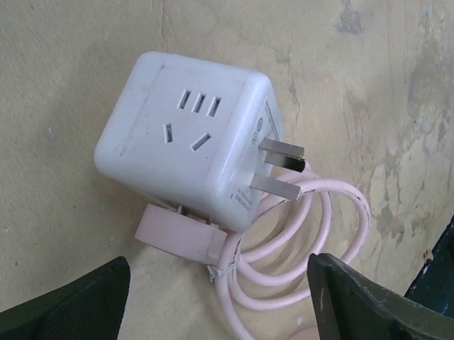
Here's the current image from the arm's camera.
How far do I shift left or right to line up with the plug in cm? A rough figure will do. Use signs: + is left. +1
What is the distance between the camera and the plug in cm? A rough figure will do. 13
